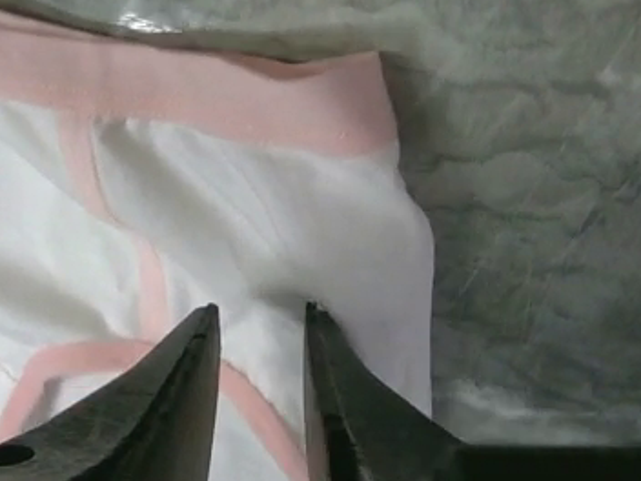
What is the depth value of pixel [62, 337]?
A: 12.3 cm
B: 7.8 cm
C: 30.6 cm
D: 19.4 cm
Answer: D: 19.4 cm
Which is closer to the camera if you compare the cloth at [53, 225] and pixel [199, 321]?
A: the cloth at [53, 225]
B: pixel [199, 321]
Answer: B: pixel [199, 321]
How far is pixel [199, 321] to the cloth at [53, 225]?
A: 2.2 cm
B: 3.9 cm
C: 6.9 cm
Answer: C: 6.9 cm
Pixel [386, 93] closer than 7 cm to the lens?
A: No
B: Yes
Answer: A: No
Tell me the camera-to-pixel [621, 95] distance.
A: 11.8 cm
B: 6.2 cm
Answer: A: 11.8 cm
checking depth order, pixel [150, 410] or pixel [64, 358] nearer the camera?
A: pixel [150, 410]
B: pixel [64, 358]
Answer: A: pixel [150, 410]
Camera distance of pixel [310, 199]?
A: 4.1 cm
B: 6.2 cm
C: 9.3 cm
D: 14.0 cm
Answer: D: 14.0 cm
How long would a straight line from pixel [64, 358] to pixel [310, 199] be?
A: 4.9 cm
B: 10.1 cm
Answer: B: 10.1 cm
